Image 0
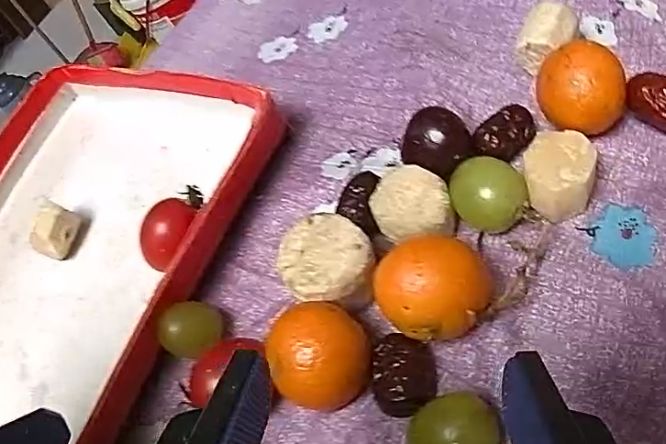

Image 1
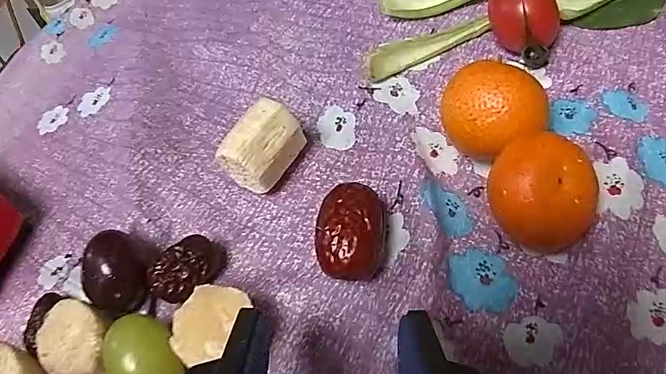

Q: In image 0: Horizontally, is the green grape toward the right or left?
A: right
